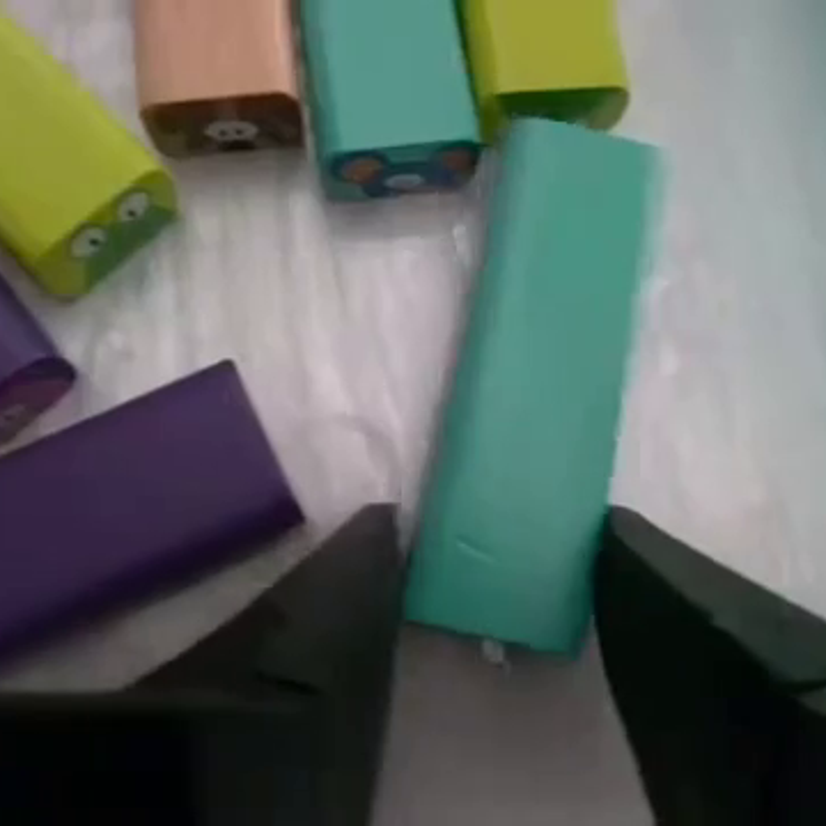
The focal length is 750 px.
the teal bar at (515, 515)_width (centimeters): 2.4
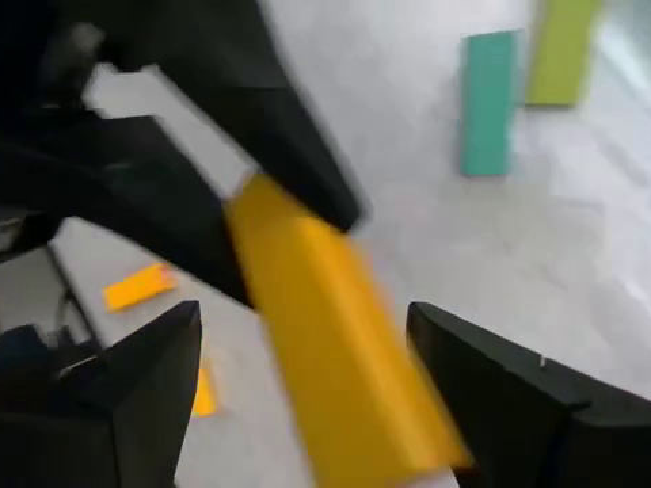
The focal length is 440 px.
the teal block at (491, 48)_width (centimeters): 2.6
